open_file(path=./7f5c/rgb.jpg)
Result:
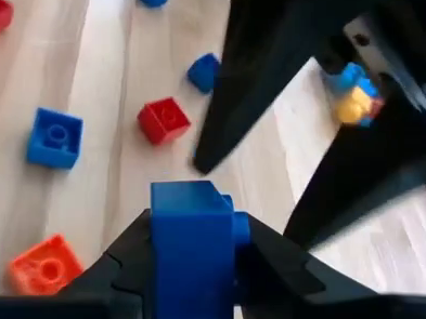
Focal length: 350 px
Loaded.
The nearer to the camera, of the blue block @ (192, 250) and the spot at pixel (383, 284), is the blue block @ (192, 250).
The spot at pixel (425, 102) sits 157 millimetres from the camera.
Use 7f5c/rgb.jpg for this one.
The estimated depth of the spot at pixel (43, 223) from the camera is 208 millimetres.
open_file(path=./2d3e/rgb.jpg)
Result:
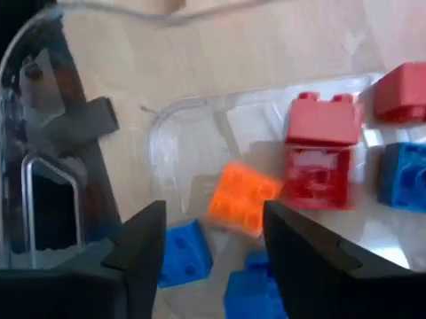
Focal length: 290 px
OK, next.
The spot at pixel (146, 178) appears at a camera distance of 193 millimetres.
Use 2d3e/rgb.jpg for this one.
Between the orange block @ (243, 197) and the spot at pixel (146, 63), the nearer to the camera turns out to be the orange block @ (243, 197).
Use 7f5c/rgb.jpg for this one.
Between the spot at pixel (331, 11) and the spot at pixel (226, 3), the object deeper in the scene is the spot at pixel (226, 3).
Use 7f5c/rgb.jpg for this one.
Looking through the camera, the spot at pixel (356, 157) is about 163 millimetres away.
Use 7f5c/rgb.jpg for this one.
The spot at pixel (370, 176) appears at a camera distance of 150 millimetres.
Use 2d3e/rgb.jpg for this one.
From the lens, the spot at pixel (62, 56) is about 204 millimetres away.
